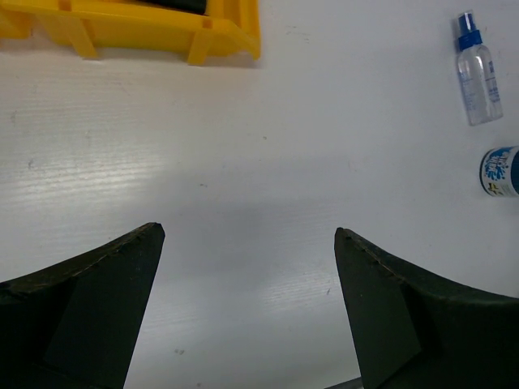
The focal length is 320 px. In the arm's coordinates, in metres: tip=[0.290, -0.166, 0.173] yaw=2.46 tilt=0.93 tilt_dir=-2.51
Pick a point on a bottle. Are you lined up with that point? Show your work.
Bottle: at (476, 73)
Going straight down, the gripper lands at: (198, 215)
Error right in the image ≈ 0.317 m
Error up in the image ≈ 0.165 m
Image right, in the arm's axes = (cos(yaw), sin(yaw)) = (cos(2.46), sin(2.46)) = (-0.777, 0.630)
Image up, in the arm's axes = (-sin(yaw), cos(yaw)) = (-0.630, -0.777)
Move = error right × image right + error up × image up = 0.317 × (-0.777, 0.630) + 0.165 × (-0.630, -0.777) = (-0.350, 0.072) m
New position = tip + move = (0.290, -0.166) + (-0.350, 0.072) = (-0.060, -0.094) m
Length of the move = √((-0.350)² + 0.072²) = 0.357 m
Lined up (within 0.02 m)? 0.357 ≥ 0.02, so no
